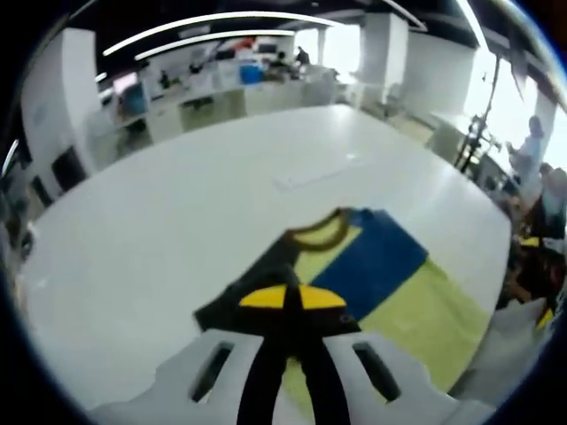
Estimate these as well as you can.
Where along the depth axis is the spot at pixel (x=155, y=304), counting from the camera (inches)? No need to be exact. 9 inches
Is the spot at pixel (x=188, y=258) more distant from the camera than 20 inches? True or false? false
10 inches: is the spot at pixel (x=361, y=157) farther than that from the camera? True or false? true
